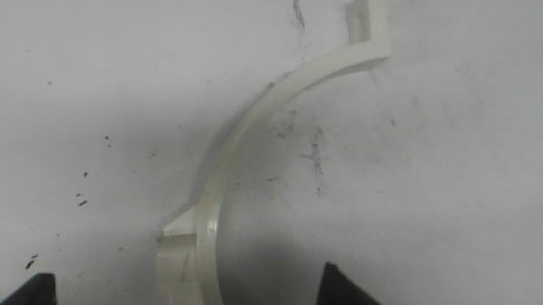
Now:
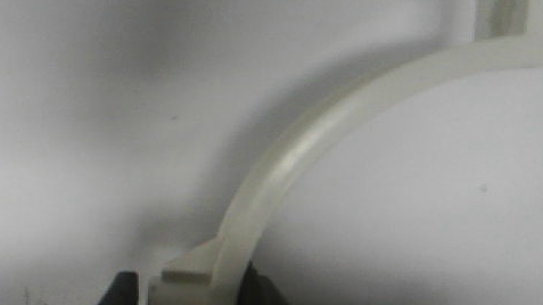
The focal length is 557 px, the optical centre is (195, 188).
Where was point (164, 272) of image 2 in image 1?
moved
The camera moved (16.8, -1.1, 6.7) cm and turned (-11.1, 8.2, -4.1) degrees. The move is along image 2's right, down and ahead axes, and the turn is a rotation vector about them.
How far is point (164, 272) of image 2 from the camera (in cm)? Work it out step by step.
Match in image 1: it moved, so can't triangulate
Estimated depth ≈ 12.3 cm
